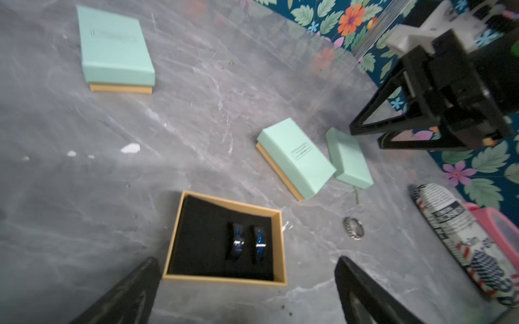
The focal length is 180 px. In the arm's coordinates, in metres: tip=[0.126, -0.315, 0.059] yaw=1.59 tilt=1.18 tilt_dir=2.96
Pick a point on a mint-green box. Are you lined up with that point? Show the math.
Mint-green box: pixel (116, 61)
Where the gripper would land, going straight down: (228, 275)
Offset right in the picture ≈ -0.116 m
Offset up in the picture ≈ 0.136 m
Picture right, in the arm's axes = (cos(yaw), sin(yaw)) = (cos(1.59), sin(1.59)) = (-0.019, 1.000)
Picture up, in the arm's axes = (-sin(yaw), cos(yaw)) = (-1.000, -0.019)
Move = offset right × picture right + offset up × picture up = -0.116 × (-0.019, 1.000) + 0.136 × (-1.000, -0.019) = (-0.134, -0.119) m
Goal = tip + move = (0.126, -0.315) + (-0.134, -0.119) = (-0.008, -0.434) m
Length of the move = √((-0.134)² + (-0.119)²) = 0.179 m
Lined up (within 0.02 m)? 0.179 ≥ 0.02, so no
